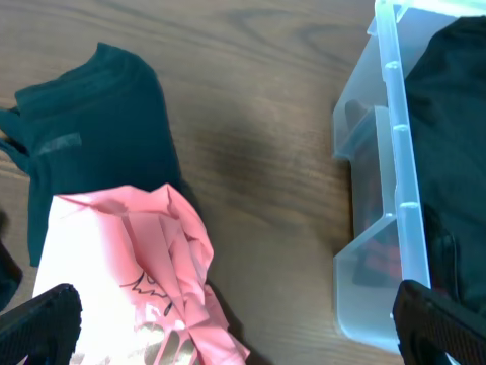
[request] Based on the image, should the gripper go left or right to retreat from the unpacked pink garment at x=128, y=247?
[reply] right
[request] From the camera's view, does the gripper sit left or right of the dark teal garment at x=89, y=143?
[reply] right
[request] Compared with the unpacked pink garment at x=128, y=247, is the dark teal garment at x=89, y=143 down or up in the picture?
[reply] up
